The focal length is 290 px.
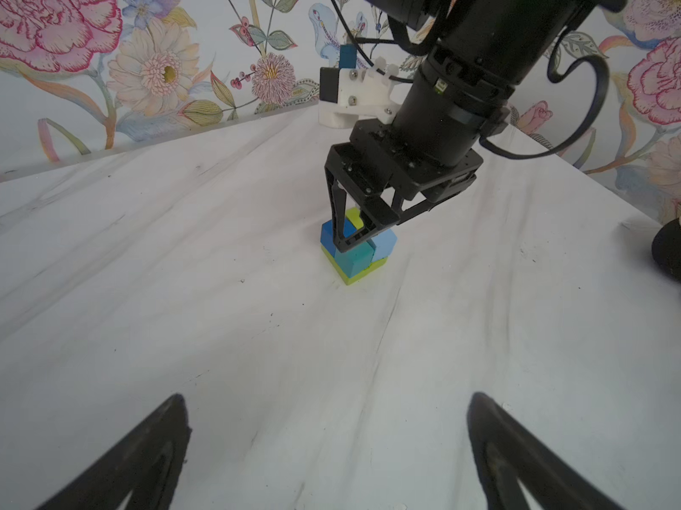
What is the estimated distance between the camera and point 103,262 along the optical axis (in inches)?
12.34

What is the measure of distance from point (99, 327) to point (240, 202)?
20.3 cm

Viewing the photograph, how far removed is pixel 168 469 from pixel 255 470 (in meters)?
0.184

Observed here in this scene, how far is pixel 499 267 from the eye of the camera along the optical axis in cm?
38.7

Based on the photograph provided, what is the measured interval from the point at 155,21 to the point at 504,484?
1.838ft

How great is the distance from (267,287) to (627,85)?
0.680 m

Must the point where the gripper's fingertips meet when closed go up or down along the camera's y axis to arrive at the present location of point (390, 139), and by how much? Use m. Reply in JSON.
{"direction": "up", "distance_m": 0.125}

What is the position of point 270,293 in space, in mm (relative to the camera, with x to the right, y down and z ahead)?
(-80, 40, 321)

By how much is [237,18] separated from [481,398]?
56.1 cm

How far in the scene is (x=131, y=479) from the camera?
0.225ft

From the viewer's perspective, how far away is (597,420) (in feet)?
0.972

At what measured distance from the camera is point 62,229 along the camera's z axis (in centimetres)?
32.9

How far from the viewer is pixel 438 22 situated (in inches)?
6.58

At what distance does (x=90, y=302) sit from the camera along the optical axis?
28.6cm

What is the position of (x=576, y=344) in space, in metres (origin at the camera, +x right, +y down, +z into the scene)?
(0.268, 0.095, 0.340)

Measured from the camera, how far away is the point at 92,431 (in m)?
0.231

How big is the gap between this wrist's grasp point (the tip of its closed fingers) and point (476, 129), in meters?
0.175

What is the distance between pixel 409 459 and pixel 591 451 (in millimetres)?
175

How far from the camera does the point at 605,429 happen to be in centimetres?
29.3

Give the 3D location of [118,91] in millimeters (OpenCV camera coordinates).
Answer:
(-329, -227, 404)

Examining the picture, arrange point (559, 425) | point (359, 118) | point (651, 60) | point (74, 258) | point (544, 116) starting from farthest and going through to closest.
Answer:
point (544, 116)
point (651, 60)
point (74, 258)
point (559, 425)
point (359, 118)

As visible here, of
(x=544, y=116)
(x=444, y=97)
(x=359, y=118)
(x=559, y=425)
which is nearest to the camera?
(x=444, y=97)

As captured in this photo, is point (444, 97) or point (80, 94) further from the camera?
point (80, 94)

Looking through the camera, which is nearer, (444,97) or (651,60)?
(444,97)

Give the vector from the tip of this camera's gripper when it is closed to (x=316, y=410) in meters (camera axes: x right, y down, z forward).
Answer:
(-0.018, 0.084, 0.169)

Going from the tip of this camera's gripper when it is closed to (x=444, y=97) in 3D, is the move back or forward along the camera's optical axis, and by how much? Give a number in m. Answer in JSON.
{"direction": "forward", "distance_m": 0.078}

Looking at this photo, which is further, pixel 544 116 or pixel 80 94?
pixel 544 116
